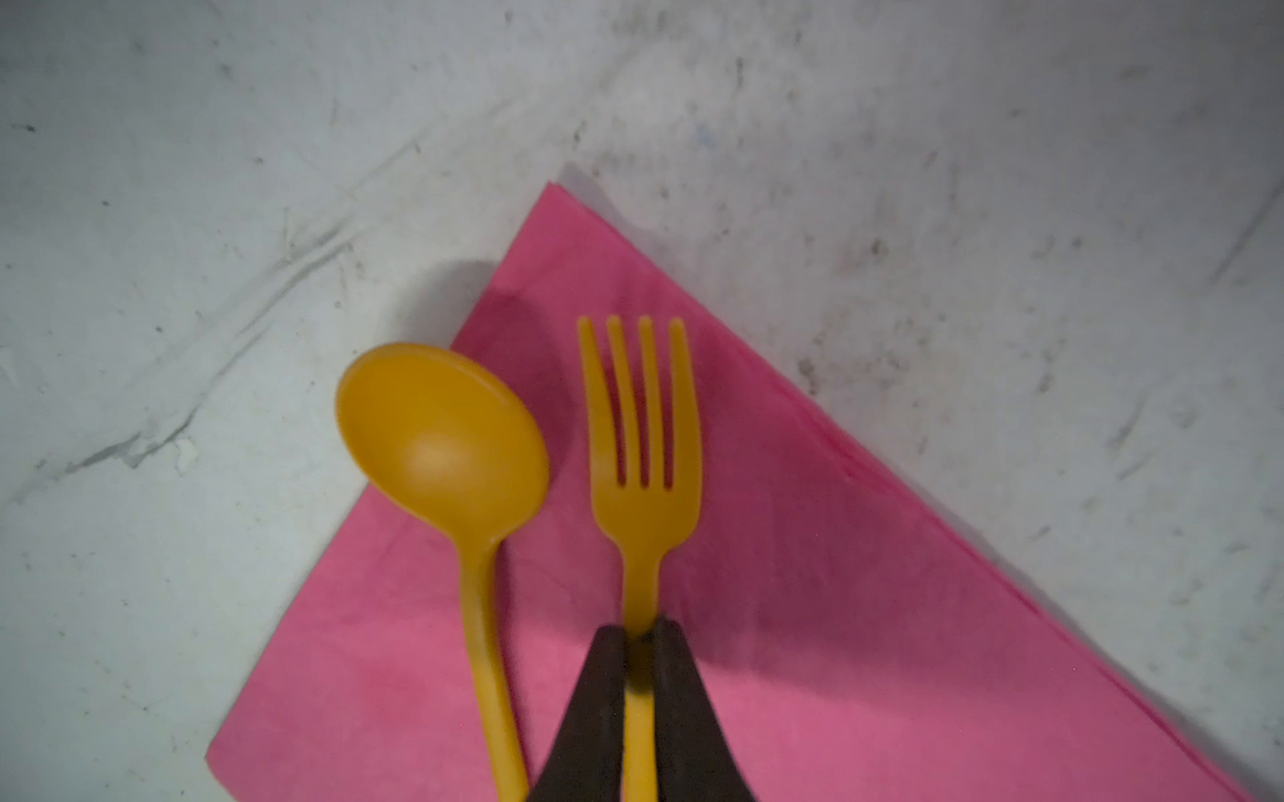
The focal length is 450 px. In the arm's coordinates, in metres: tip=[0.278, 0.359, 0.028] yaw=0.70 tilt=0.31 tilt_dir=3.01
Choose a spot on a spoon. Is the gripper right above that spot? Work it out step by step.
Spoon: pixel (445, 445)
Spot straight below the gripper: (635, 621)
Gap right in the image ≈ -0.034 m
Gap up in the image ≈ 0.040 m
Image right, in the arm's axes = (cos(yaw), sin(yaw)) = (cos(0.70), sin(0.70)) = (0.765, 0.644)
Image up, in the arm's axes = (-sin(yaw), cos(yaw)) = (-0.644, 0.765)
Move = gap right * image right + gap up * image up = -0.034 * (0.765, 0.644) + 0.040 * (-0.644, 0.765) = (-0.052, 0.009) m
Target = tip + move = (0.278, 0.359) + (-0.052, 0.009) = (0.226, 0.368) m
Distance to move = sqrt((-0.052)^2 + 0.009^2) = 0.053 m
Lined up (within 0.02 m)? 0.053 >= 0.02, so no
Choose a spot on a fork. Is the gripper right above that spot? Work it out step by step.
Fork: pixel (643, 513)
Spot straight below the gripper: (635, 621)
Gap right in the image ≈ 0.003 m
Gap up in the image ≈ 0.028 m
Image right, in the arm's axes = (cos(yaw), sin(yaw)) = (cos(0.70), sin(0.70)) = (0.765, 0.644)
Image up, in the arm's axes = (-sin(yaw), cos(yaw)) = (-0.644, 0.765)
Move = gap right * image right + gap up * image up = 0.003 * (0.765, 0.644) + 0.028 * (-0.644, 0.765) = (-0.016, 0.023) m
Target = tip + move = (0.278, 0.359) + (-0.016, 0.023) = (0.262, 0.382) m
Distance to move = sqrt((-0.016)^2 + 0.023^2) = 0.028 m
Lined up (within 0.02 m)? 0.028 >= 0.02, so no
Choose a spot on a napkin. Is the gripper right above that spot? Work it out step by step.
Napkin: pixel (833, 625)
Spot straight below the gripper: (635, 621)
Gap right in the image ≈ 0.041 m
Gap up in the image ≈ 0.006 m
Image right, in the arm's axes = (cos(yaw), sin(yaw)) = (cos(0.70), sin(0.70)) = (0.765, 0.644)
Image up, in the arm's axes = (-sin(yaw), cos(yaw)) = (-0.644, 0.765)
Move = gap right * image right + gap up * image up = 0.041 * (0.765, 0.644) + 0.006 * (-0.644, 0.765) = (0.028, 0.031) m
Target = tip + move = (0.278, 0.359) + (0.028, 0.031) = (0.306, 0.390) m
Distance to move = sqrt(0.028^2 + 0.031^2) = 0.042 m
Lined up (within 0.02 m)? 0.042 >= 0.02, so no
